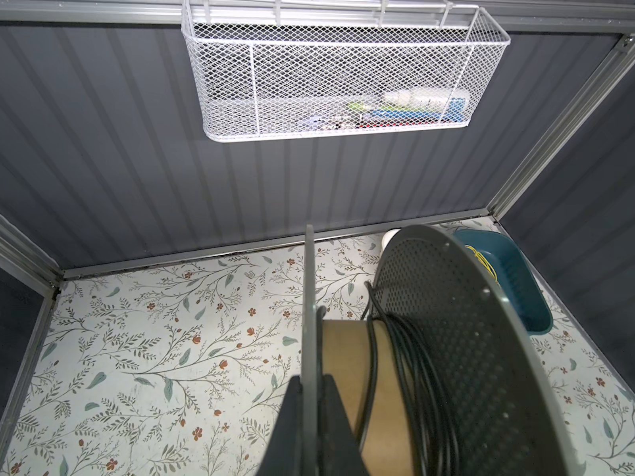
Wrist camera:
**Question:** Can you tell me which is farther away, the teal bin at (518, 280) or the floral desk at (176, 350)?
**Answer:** the teal bin

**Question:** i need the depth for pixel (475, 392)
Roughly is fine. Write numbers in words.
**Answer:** ten centimetres

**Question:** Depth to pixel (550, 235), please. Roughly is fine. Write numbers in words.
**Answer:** seventy-one centimetres

